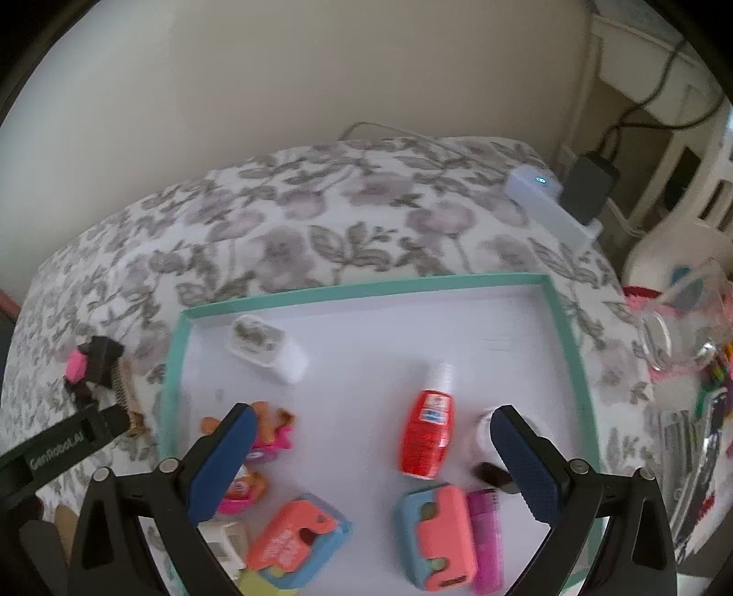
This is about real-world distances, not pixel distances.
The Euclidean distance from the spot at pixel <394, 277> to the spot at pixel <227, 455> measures 18.1 centimetres.
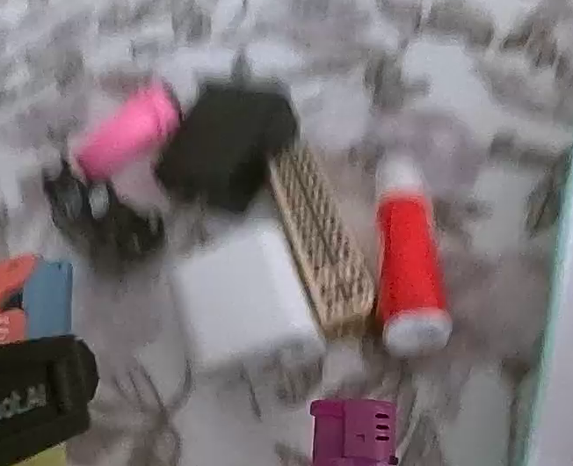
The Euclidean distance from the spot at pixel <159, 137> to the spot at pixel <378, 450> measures 15.5 centimetres.
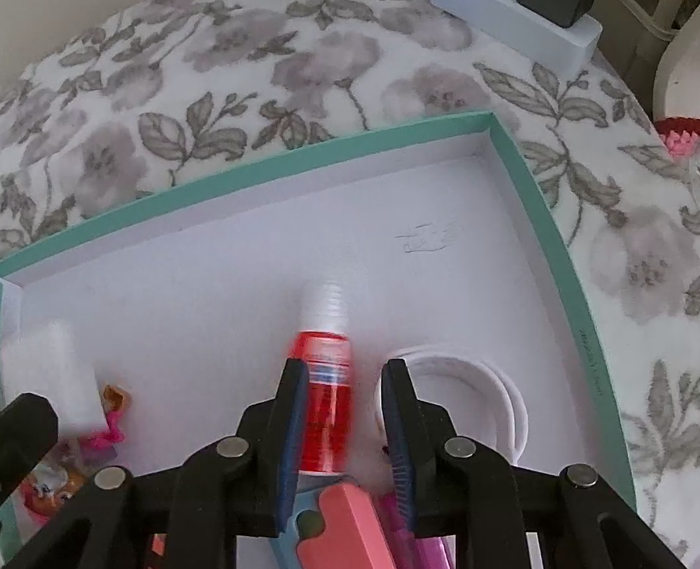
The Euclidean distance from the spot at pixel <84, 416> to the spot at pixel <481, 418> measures 15.9 centimetres.
